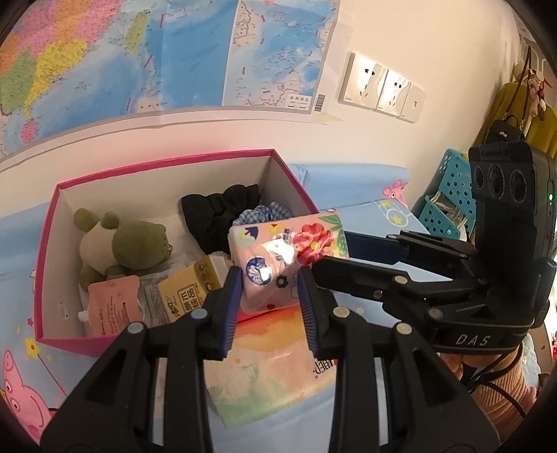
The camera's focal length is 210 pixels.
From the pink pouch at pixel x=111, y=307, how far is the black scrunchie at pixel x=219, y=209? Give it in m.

0.165 m

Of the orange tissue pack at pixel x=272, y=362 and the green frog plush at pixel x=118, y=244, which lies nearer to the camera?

the orange tissue pack

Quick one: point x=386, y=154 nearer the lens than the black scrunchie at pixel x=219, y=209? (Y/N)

N

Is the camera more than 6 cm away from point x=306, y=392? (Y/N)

Y

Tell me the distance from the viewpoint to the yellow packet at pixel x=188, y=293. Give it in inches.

6.5 in

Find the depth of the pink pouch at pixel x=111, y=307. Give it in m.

0.149 m

